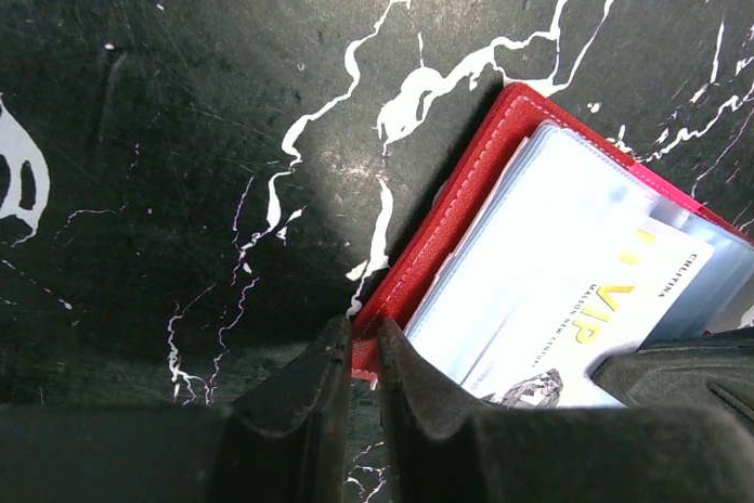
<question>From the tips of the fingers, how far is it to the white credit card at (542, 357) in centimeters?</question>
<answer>6.9</answer>
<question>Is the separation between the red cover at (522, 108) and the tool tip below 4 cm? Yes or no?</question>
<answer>No.</answer>
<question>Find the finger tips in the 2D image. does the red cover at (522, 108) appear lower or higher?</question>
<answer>Higher.</answer>
